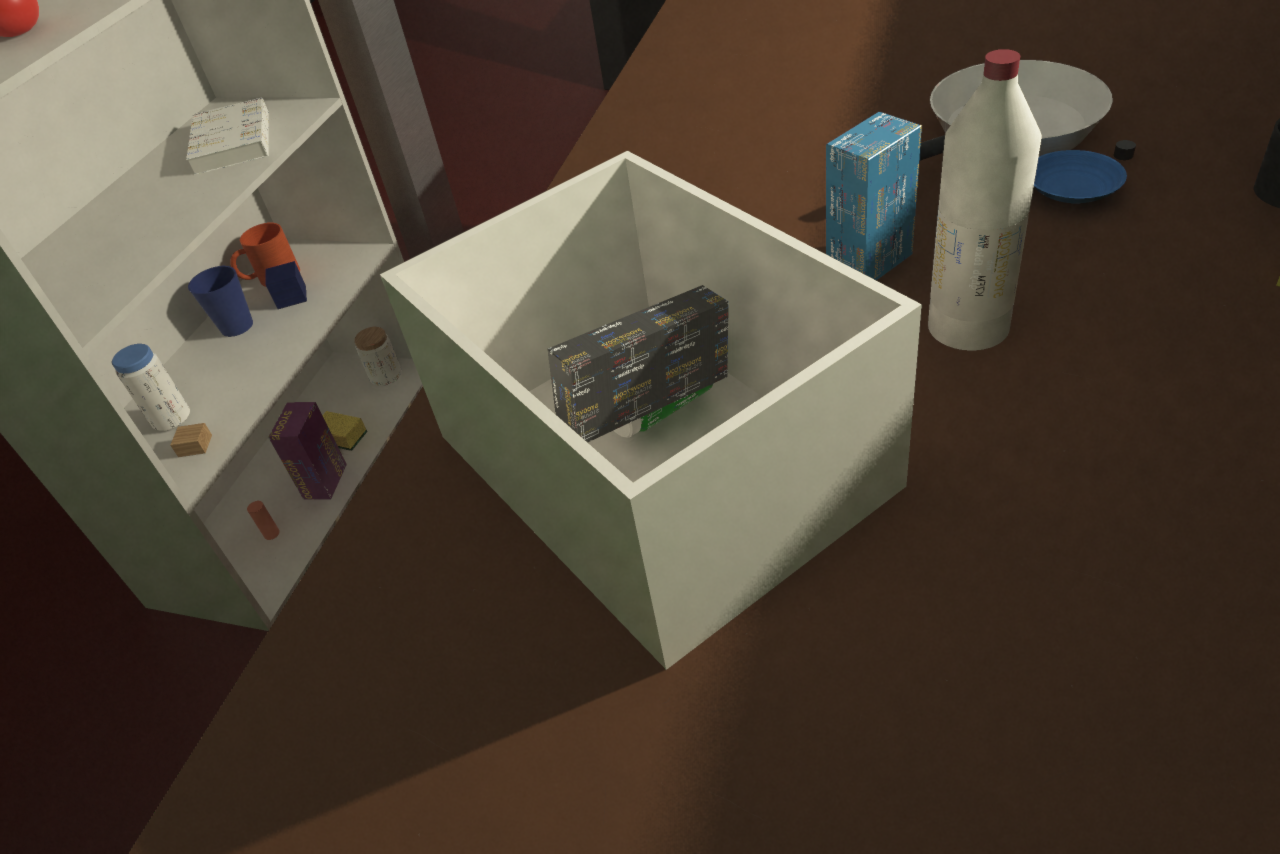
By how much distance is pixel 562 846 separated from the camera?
72.9 centimetres

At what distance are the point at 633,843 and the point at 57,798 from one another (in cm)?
127.0

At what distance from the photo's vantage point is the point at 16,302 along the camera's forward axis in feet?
4.064

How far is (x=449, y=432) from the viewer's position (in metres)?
1.037

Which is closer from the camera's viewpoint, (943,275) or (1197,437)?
(1197,437)

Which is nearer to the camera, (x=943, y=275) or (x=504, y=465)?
(x=504, y=465)

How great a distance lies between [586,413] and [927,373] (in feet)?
1.291

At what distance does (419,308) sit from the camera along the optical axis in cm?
87.6

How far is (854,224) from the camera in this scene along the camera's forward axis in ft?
3.664

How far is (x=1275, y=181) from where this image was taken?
115.8 centimetres

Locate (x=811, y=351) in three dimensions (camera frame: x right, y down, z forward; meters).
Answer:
(0.165, -0.072, 0.928)

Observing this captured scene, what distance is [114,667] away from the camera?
1.718 metres

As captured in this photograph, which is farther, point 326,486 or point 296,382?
point 296,382

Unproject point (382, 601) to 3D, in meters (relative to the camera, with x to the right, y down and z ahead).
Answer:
(-0.245, 0.166, 0.921)

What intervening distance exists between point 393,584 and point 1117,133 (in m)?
1.133

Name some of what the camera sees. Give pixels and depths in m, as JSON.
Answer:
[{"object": "bottle", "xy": [983, 210], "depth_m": 0.942}, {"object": "box", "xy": [872, 194], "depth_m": 1.081}]

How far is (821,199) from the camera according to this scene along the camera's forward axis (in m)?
1.319

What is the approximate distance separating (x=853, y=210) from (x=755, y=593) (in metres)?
0.488
